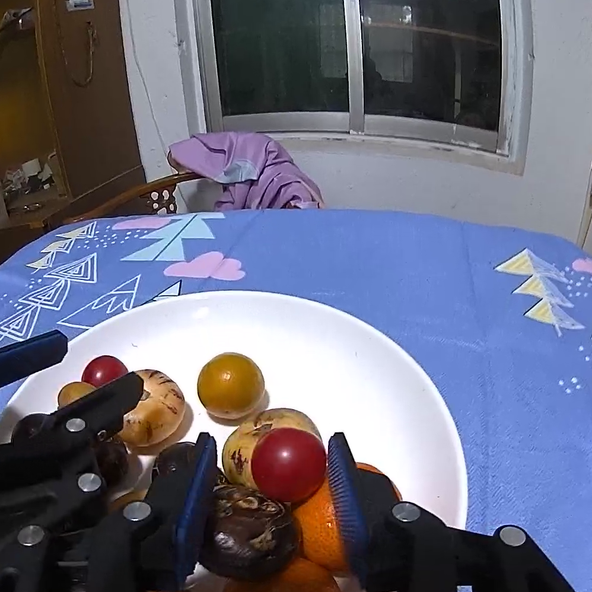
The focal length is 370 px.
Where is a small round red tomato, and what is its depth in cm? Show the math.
Pixel: (289, 458)
Opposite edges: (286, 501), (290, 427)
Apparent size = sqrt((290 - 286)^2 + (501 - 427)^2) = 74 px
True size ≈ 2.6 cm
Depth = focal length * true size / apparent size = 370 * 2.6 / 74 = 13.0 cm
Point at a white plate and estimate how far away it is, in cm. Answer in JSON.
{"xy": [325, 365], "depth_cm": 22.4}
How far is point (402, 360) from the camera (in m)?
0.19
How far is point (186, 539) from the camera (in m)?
0.07
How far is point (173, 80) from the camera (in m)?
0.99
